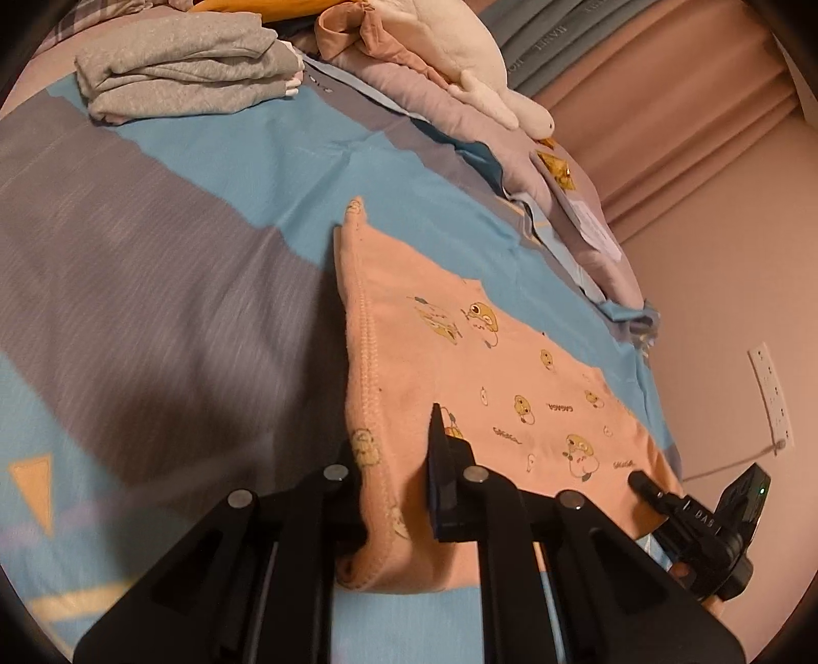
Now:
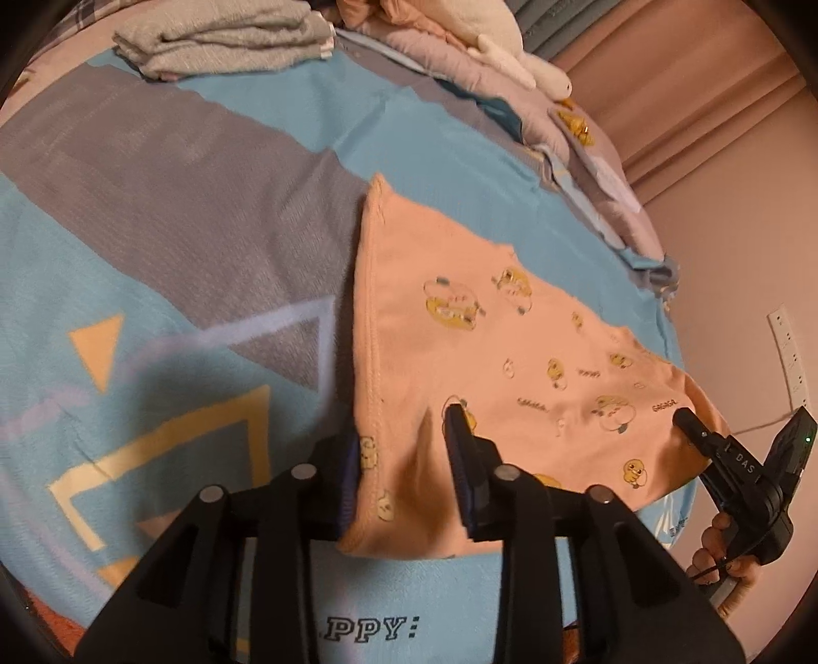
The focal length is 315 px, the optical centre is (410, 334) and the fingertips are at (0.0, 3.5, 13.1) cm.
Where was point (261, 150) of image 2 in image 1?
[195, 230]
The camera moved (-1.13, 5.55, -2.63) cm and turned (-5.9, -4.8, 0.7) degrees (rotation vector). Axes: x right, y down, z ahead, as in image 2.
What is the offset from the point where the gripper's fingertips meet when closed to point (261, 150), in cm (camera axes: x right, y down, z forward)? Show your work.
Match in image 1: (195, 230)
Lens distortion: too large to triangulate
Depth ≈ 17.7 cm
Right of the camera ≈ -10.6 cm
Down from the camera ≈ -13.1 cm
From the fingertips = (right, down, depth) − fingertips = (-10.6, -13.1, 17.7) − (0.0, 3.5, 13.1) = (-10.6, -16.6, 4.6) cm
Between the fingers? no
